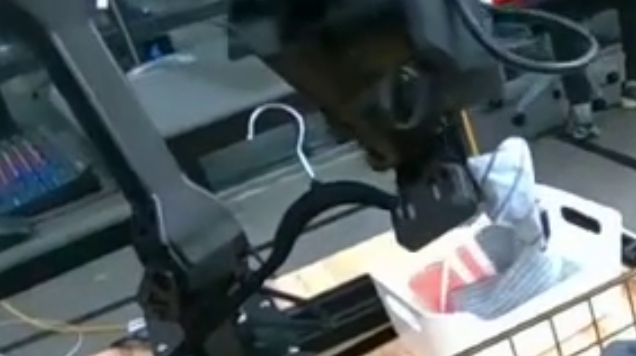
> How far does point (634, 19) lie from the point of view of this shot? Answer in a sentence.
It's roughly 3.36 m from the lens.
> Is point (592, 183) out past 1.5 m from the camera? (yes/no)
yes
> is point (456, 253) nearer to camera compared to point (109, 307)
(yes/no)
yes
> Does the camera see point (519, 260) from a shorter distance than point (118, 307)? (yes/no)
yes
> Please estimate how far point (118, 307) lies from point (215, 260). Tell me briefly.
Best guess: 2.42 m.
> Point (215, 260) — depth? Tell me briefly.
0.63 m.
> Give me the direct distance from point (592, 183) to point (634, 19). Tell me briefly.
Close to 1.05 m.
